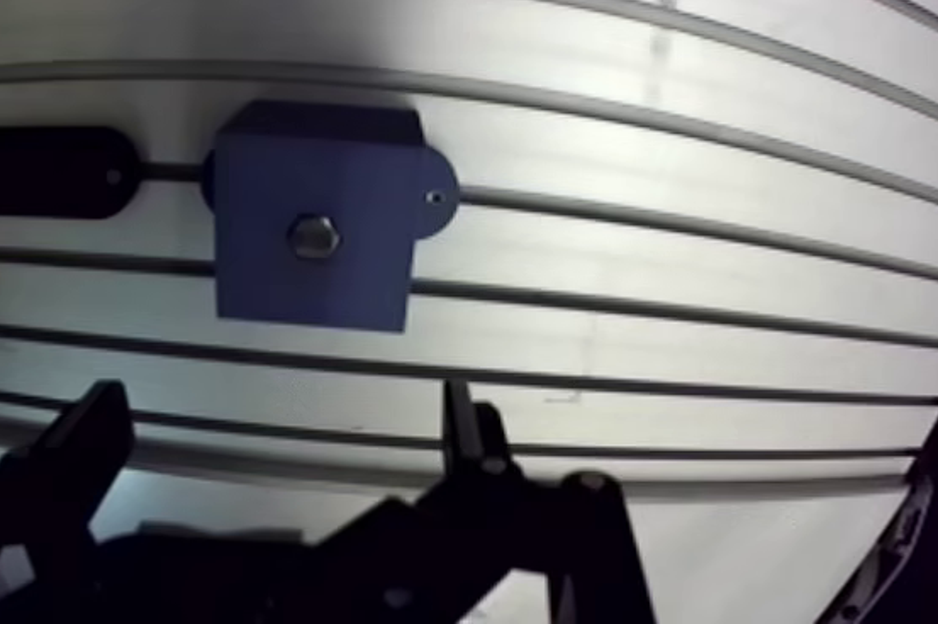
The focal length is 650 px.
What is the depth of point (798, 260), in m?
0.315
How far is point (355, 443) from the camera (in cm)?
37.5
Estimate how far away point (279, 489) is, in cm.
37.5
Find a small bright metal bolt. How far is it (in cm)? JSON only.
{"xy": [312, 238], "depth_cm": 23.4}
